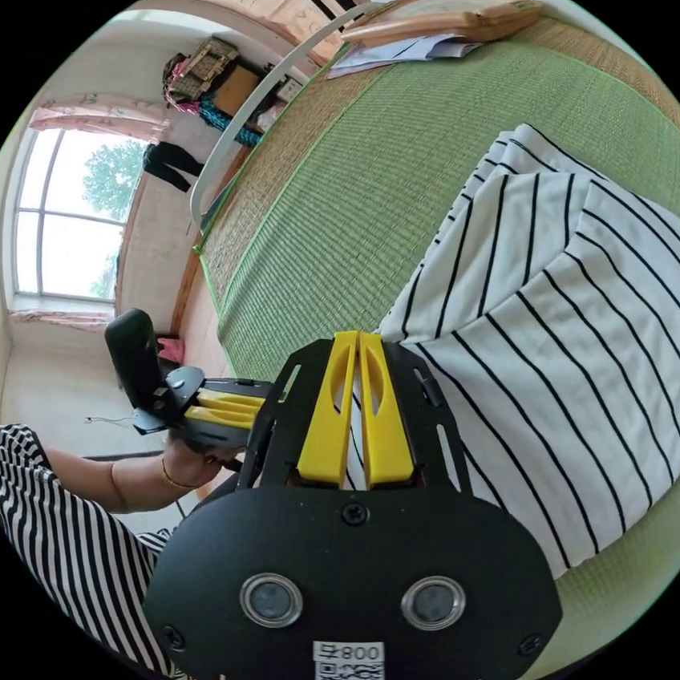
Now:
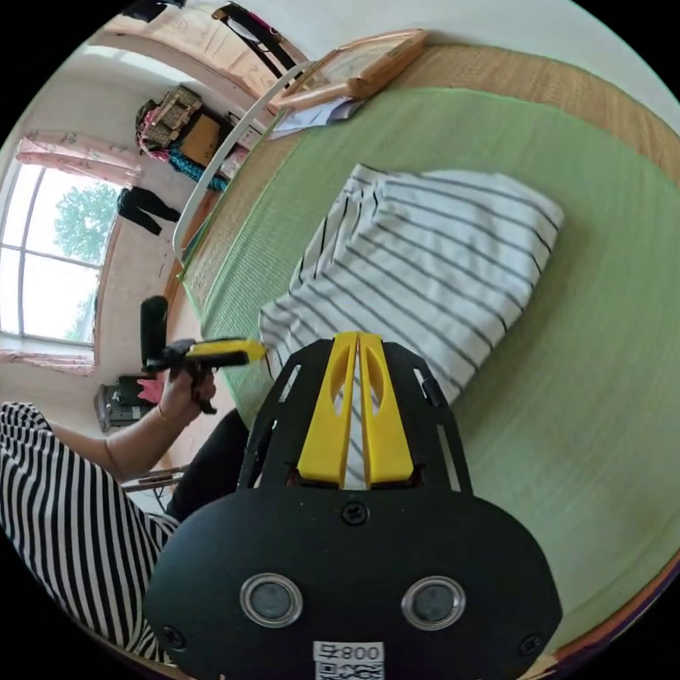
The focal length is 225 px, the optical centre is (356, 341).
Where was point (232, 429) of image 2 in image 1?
hidden
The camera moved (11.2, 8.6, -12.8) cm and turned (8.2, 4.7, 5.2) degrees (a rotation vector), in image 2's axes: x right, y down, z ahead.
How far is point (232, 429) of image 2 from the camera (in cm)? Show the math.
Same point in image 1: hidden, so can't triangulate
Depth ≈ 44.1 cm
